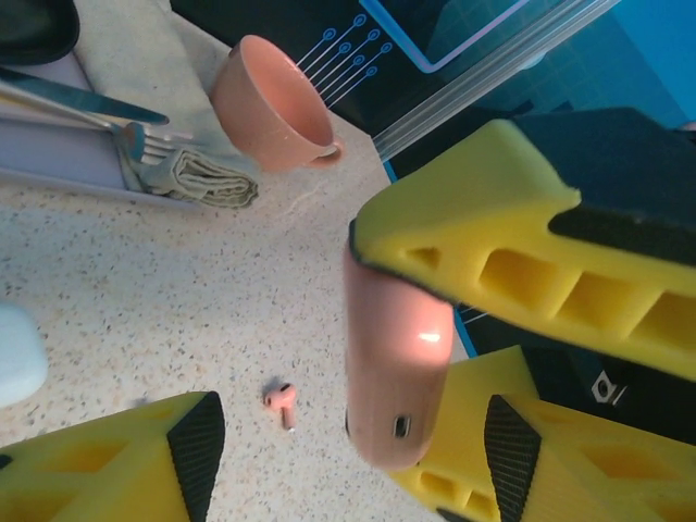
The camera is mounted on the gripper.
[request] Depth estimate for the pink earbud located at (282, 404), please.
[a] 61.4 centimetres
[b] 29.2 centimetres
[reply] [b] 29.2 centimetres
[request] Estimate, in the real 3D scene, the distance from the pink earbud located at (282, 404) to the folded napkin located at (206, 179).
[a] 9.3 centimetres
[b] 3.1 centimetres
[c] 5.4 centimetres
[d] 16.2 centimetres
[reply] [d] 16.2 centimetres
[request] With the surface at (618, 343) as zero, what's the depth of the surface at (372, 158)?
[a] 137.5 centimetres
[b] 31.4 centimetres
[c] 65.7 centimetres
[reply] [c] 65.7 centimetres
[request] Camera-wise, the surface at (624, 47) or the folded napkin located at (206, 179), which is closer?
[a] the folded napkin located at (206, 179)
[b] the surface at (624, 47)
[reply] [a] the folded napkin located at (206, 179)
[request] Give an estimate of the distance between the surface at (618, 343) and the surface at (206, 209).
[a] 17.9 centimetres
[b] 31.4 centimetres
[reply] [b] 31.4 centimetres
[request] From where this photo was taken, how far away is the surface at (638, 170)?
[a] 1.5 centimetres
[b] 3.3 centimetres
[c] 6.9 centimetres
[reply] [c] 6.9 centimetres
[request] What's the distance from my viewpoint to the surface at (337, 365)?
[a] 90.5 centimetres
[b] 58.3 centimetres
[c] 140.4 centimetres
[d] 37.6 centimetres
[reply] [d] 37.6 centimetres
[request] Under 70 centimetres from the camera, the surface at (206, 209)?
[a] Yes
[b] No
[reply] [a] Yes
